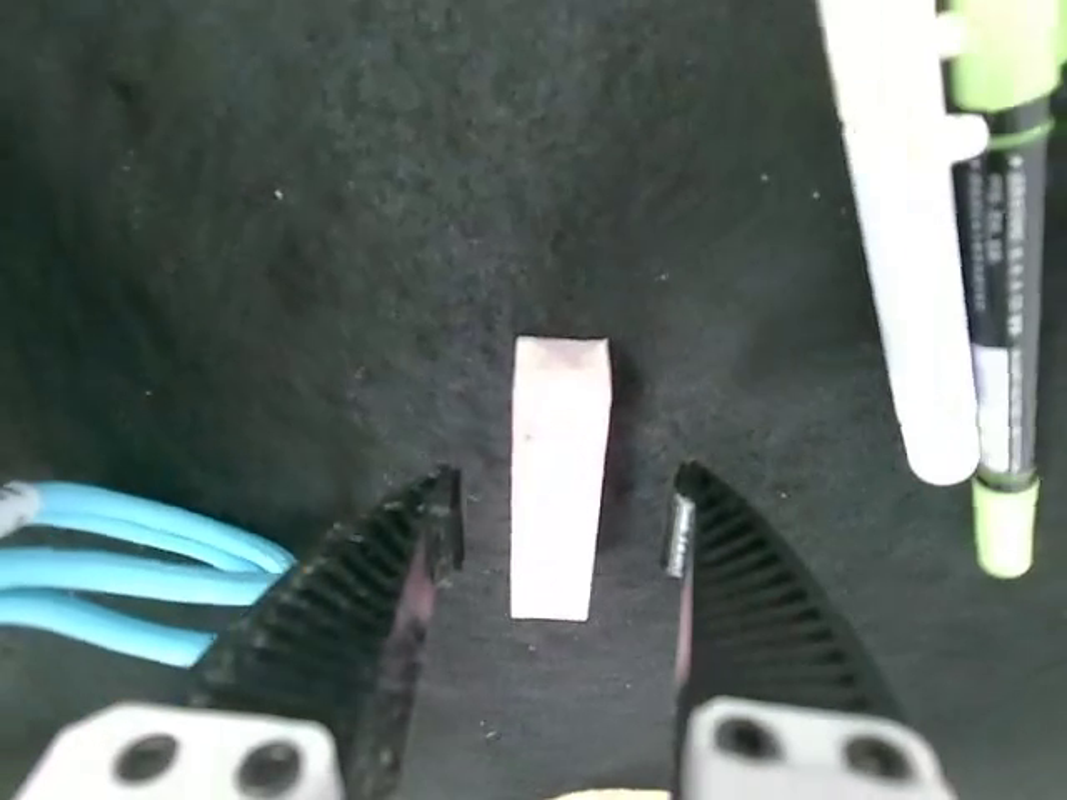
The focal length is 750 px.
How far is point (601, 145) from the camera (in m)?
0.111
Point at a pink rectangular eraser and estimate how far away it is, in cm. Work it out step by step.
Position in the image: (557, 475)
Endpoints: (510, 478), (602, 480)
Size in pixels = sqrt((602 - 510)**2 + (480 - 478)**2) = 92 px
True size ~ 1.6 cm
Depth = focal length * true size / size in pixels = 750 * 1.6 / 92 = 13.0 cm
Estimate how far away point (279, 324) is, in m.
0.132
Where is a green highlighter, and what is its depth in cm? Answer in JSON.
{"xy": [1001, 285], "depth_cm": 11.2}
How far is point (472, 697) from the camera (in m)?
0.200
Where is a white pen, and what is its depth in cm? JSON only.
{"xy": [901, 234], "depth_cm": 10.8}
